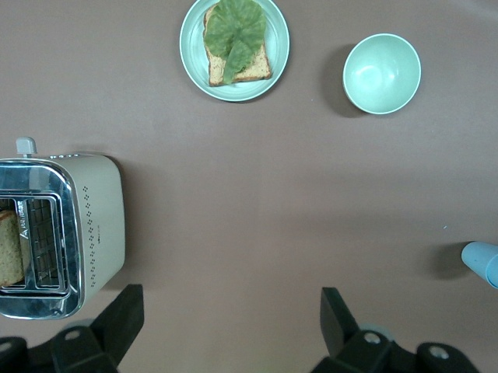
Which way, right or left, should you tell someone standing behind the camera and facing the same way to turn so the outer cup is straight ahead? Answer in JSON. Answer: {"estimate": "right"}
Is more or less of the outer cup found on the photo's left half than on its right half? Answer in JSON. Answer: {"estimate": "less"}
